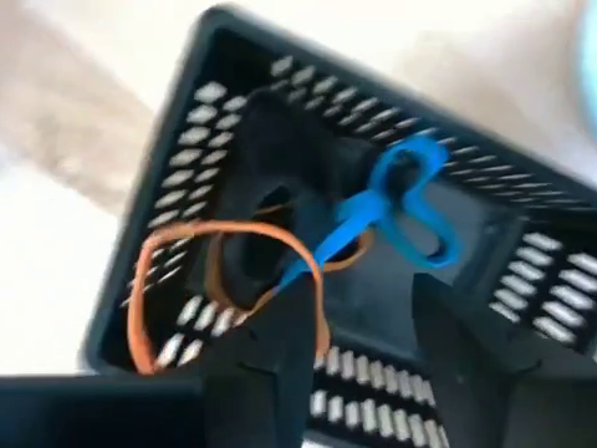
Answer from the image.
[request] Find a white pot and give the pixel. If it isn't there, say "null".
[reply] null
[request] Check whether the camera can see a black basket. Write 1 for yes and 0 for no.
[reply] 1
